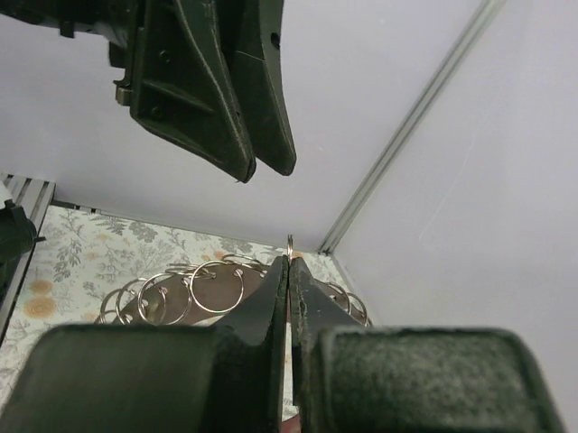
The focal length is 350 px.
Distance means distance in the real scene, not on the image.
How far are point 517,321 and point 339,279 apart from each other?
447 millimetres

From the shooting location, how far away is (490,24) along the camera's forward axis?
768mm

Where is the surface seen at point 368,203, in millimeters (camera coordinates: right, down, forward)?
(214, -48, 1000)

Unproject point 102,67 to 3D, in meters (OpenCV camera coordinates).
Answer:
(-0.346, -0.280, 0.638)

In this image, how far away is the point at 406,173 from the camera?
0.897 m

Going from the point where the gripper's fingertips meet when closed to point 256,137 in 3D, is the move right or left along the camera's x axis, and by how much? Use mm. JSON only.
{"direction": "left", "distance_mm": 20}

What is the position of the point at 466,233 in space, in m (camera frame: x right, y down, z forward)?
(0.361, 0.026, 0.728)

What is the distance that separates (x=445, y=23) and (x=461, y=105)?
0.185 meters

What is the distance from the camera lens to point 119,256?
665mm

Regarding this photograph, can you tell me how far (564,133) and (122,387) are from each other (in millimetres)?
775

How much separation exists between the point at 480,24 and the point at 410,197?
1.346 ft

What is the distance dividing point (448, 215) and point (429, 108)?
284mm

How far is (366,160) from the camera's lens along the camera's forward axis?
37.39 inches

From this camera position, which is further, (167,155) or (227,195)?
(227,195)

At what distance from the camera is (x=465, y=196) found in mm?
746

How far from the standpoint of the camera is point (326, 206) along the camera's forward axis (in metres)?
1.010

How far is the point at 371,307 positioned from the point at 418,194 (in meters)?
0.311

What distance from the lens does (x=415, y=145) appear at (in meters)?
0.888

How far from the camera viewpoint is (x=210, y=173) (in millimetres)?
838

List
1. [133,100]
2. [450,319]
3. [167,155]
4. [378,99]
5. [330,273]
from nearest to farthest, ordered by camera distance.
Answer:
[133,100], [450,319], [167,155], [378,99], [330,273]

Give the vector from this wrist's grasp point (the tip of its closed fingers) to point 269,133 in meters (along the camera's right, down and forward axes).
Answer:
(-0.012, -0.067, 0.045)

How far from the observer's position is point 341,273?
100.0cm

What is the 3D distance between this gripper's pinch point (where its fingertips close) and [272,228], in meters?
0.853

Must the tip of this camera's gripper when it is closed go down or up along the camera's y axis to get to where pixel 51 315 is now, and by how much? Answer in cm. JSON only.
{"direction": "down", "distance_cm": 12.1}

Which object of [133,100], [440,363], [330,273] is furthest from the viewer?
[330,273]

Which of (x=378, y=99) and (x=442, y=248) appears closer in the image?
(x=442, y=248)

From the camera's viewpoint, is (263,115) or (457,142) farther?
(457,142)
